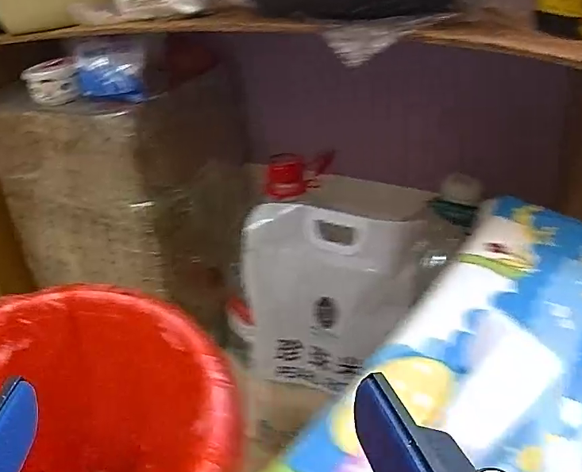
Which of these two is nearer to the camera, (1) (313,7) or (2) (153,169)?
(1) (313,7)

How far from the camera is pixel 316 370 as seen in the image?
0.730 m

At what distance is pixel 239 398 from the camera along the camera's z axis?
0.303m

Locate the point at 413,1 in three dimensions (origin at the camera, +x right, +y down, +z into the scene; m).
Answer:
(0.134, -0.236, 0.452)

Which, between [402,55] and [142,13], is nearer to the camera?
[142,13]

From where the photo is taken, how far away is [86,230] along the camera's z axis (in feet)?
2.563

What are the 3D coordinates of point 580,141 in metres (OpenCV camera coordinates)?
(0.410, -0.132, 0.591)

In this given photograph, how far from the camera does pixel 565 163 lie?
0.680m

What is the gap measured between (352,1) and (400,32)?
0.202ft

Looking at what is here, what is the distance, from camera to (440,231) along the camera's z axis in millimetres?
679

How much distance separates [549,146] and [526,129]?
4.7cm

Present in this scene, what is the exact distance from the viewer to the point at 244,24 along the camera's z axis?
509 mm

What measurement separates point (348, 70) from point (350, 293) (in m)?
0.371

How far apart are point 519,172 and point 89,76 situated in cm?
69.3

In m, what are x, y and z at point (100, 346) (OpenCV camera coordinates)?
(-0.160, 0.094, 0.388)

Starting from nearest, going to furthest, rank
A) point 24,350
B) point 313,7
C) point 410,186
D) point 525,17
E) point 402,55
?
point 24,350 → point 313,7 → point 525,17 → point 402,55 → point 410,186

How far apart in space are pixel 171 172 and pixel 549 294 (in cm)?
56.3

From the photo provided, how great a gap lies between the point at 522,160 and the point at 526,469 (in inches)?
24.46

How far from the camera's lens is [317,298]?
0.705 m

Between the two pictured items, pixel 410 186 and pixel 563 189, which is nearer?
pixel 563 189

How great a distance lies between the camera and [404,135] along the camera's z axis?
0.810 metres

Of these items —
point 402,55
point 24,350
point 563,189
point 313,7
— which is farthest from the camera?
point 402,55

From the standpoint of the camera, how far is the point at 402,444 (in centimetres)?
9.0
